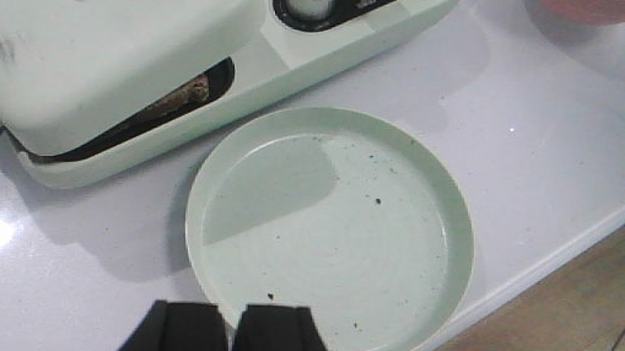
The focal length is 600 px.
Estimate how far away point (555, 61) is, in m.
0.479
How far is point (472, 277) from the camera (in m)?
0.375
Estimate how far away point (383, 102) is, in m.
0.456
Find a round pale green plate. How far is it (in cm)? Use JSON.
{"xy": [323, 210], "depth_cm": 40.8}
